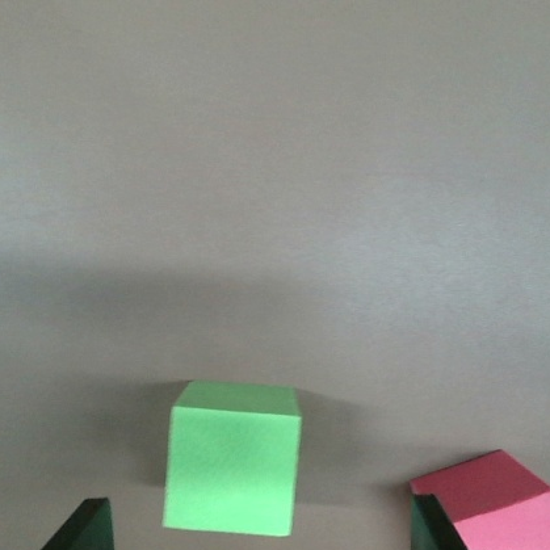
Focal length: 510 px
How do I reposition the tool tip sideways and up or down so it's aimed at the pink block at [504, 511] in centimeters? Use signs: + is right and up. -> (+11, -4)
What is the separation between the fingertips and the green block at [232, 453] in centimeters? -> 8
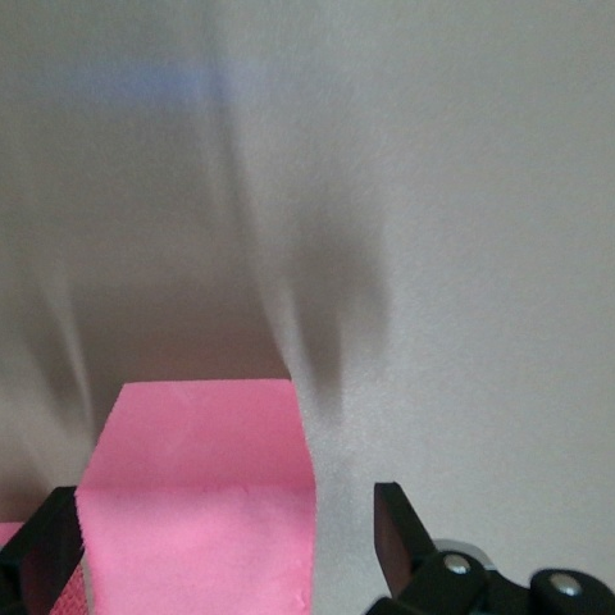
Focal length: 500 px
What is the separation between the fingertips and the pink block at [197, 490] in centimeters? -> 5
